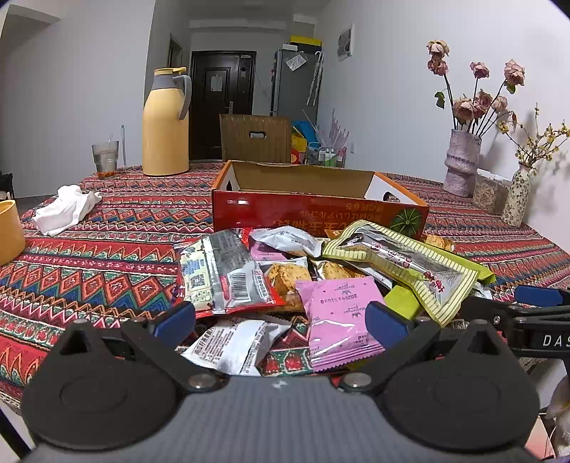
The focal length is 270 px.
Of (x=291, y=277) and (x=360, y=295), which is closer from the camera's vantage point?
(x=360, y=295)

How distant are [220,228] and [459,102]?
2.572 feet

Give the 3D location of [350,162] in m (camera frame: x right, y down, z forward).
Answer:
(0.591, -0.652, 2.171)

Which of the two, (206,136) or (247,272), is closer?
(247,272)

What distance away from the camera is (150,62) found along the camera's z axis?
2.203 meters

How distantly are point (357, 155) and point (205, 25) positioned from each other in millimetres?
3834

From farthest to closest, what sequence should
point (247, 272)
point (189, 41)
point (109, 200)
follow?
point (189, 41) > point (109, 200) > point (247, 272)

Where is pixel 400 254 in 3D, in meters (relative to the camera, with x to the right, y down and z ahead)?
(0.122, 0.017, 0.254)

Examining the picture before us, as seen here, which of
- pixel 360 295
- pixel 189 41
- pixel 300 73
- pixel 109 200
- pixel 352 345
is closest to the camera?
pixel 352 345

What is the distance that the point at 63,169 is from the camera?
7.721 ft

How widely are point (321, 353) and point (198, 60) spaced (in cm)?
523.2

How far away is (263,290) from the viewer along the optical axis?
231mm

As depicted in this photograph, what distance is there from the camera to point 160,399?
4.8cm

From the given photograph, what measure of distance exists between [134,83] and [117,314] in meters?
2.942

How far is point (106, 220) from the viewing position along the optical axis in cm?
39.4

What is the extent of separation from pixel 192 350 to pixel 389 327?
0.461 feet

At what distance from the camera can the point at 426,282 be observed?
0.752 feet

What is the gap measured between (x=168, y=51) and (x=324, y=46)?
203.4 cm

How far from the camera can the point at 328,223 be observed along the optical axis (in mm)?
369

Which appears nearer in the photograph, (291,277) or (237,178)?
(291,277)

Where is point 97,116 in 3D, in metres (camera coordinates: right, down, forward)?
(-2.029, -1.347, 2.208)

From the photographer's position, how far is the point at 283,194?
34.3 centimetres

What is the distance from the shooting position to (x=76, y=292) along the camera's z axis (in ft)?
0.737
